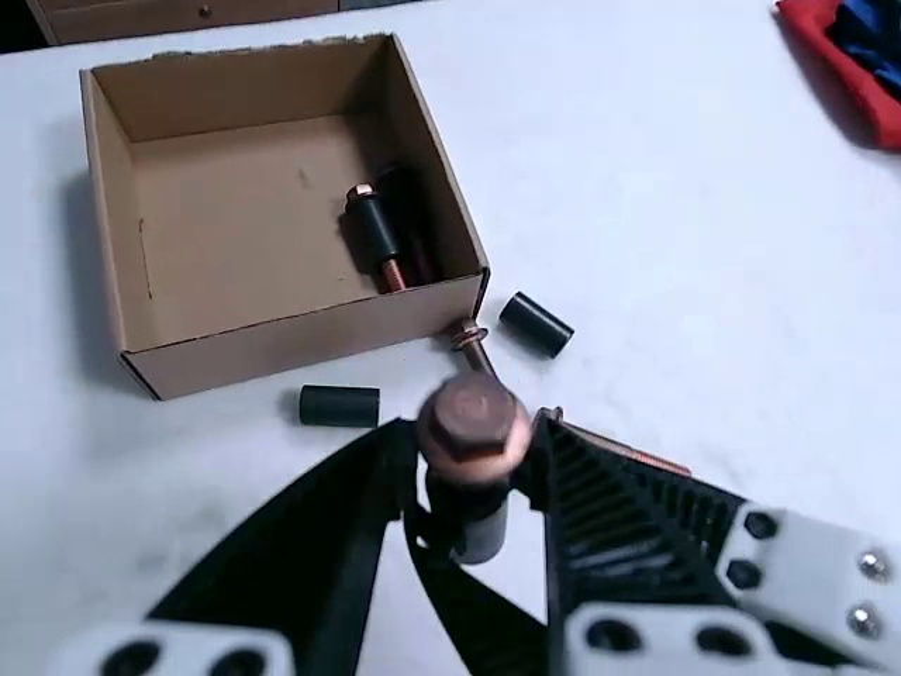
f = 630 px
Question: Find the true width of the box seen at <282, 352>. I need it in cm. No need to be exact. Say it as you would aloud.
Answer: Fifteen centimetres.

Question: Distance of the loose bolt seen at <469, 338> from the lens, in cm? No need to be exact. Say it as you would aloud.
Answer: Thirty centimetres.

